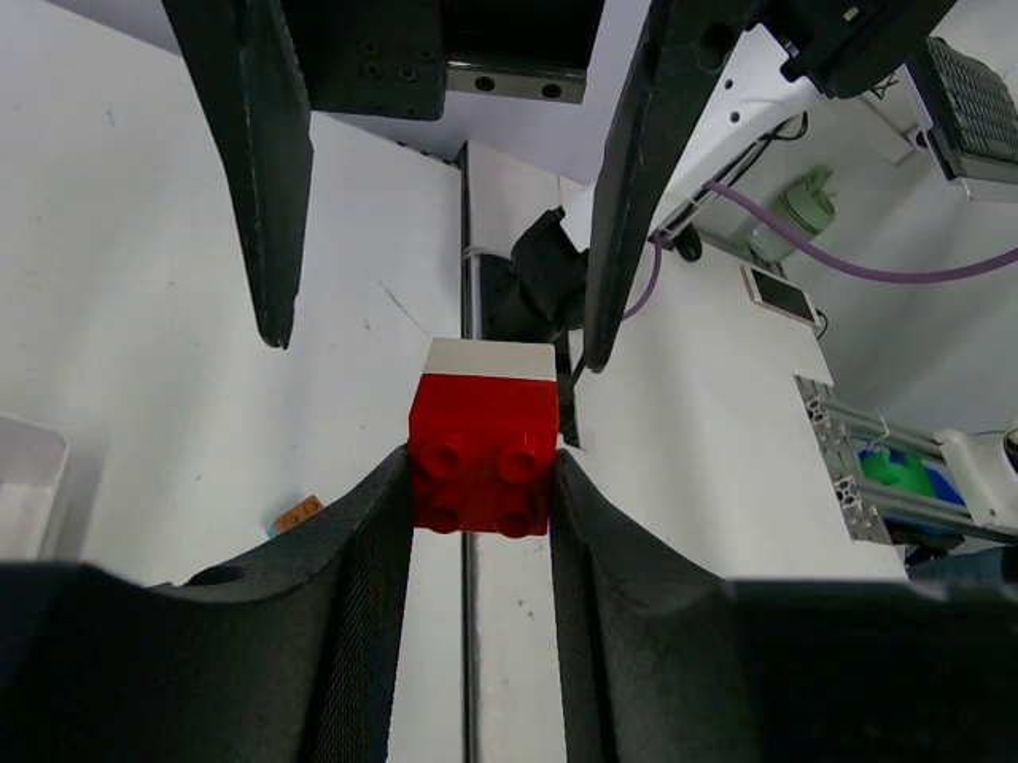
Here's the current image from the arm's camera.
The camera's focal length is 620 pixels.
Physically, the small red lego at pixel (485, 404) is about 0.046 metres in length.
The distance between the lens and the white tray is 0.338 metres.
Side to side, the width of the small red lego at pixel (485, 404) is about 0.031 metres.
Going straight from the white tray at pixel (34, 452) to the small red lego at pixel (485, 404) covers 0.328 metres.
